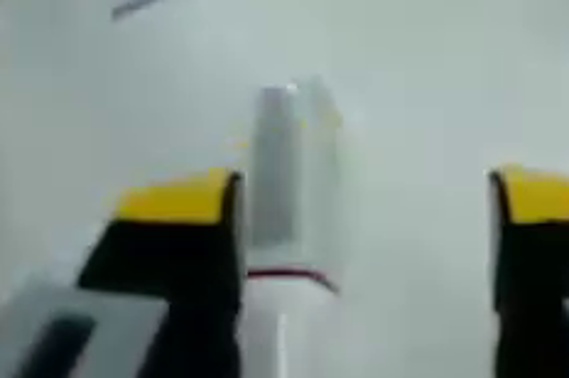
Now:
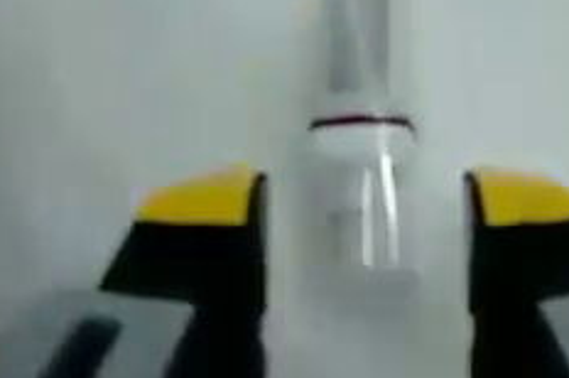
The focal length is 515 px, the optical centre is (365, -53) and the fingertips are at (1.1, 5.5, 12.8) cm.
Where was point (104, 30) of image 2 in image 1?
[87, 179]
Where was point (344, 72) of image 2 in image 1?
[268, 228]
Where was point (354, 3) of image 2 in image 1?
[275, 166]
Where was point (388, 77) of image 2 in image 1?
[301, 237]
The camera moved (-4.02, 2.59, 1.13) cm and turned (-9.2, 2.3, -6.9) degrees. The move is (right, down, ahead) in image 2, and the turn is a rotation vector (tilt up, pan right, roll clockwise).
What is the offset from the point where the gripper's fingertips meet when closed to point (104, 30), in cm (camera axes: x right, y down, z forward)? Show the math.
In image 1: (87, 179)
Lens distortion: too large to triangulate
Estimated depth ≈ 20.2 cm
Right of the camera ≈ -11.4 cm
Down from the camera ≈ 3.6 cm
From the fingertips = (right, down, depth) - fingertips = (-11.4, 3.6, 20.2) - (1.1, 5.5, 12.8) = (-12.5, -1.9, 7.4) cm
Between the fingers? no
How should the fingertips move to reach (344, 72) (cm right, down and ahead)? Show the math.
In image 1: (268, 228)
Lens distortion: too large to triangulate
Estimated depth ≈ 13.5 cm
Right of the camera = (x - centre x) × depth / focal length = (344 - 365) × 13.5 / 515 = -0.6 cm
Down from the camera = (y - centre y) × depth / focal length = (72 - (-53)) × 13.5 / 515 = 3.3 cm
From the fingertips = (right, down, depth) - fingertips = (-0.6, 3.3, 13.5) - (1.1, 5.5, 12.8) = (-1.7, -2.2, 0.7) cm
Between the fingers? no
